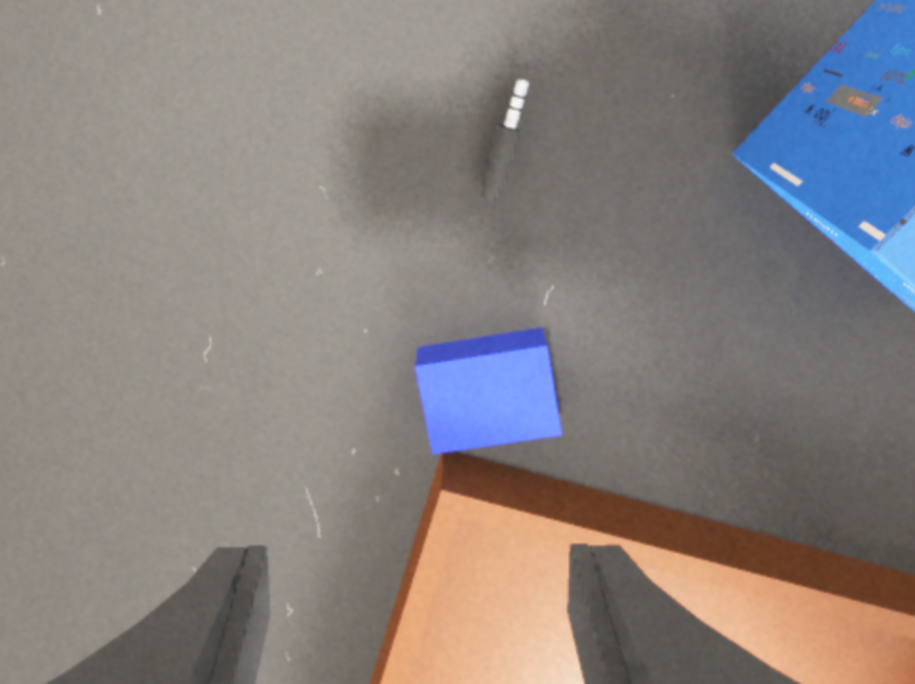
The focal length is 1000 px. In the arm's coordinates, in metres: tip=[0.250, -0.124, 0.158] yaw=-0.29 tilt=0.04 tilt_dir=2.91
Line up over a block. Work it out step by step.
Block: pixel (487, 390)
Going straight down, the gripper lands at: (442, 195)
Offset right in the image ≈ 0.013 m
Offset up in the image ≈ -0.055 m
Image right, in the arm's axes = (cos(yaw), sin(yaw)) = (cos(-0.29), sin(-0.29)) = (0.958, -0.286)
Image up, in the arm's axes = (-sin(yaw), cos(yaw)) = (0.286, 0.958)
Move = offset right · image right + offset up · image up = 0.013 · (0.958, -0.286) + (-0.055) · (0.286, 0.958) = (-0.003, -0.056) m
New position = tip + move = (0.250, -0.124) + (-0.003, -0.056) = (0.247, -0.180) m
Length of the move = √((-0.003)² + (-0.056)²) = 0.056 m
Lined up before the move (within 0.02 m)? 0.056 ≥ 0.02, so no
